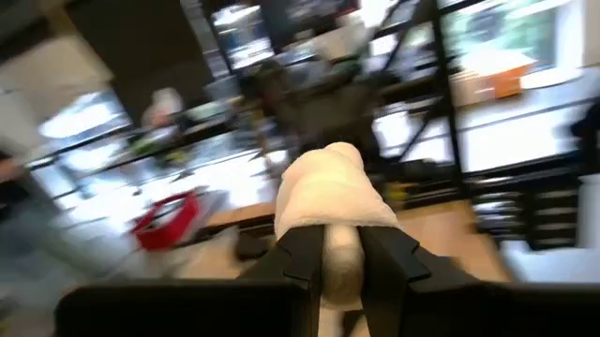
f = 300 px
Is the spot at 513,84 at a shallower depth than the spot at 343,230? (Y/N)
N
What distance separates the spot at 165,256 from the camera? In centimeters, please.
236
What's the z-distance of the spot at 361,210 from the camera? In centimeters, please.
9
Tell me how far into the scene the spot at 26,273 sits, measured from the camera. In centimeters, please.
298
Any idea how far the spot at 361,210 is from the spot at 166,210? In centimeters, please.
299
What's the distance from my viewpoint to the spot at 381,310? In centimeters, please.
7
Tell me how far it is between the spot at 165,256 and the spot at 343,230. In centimeters, please.
260
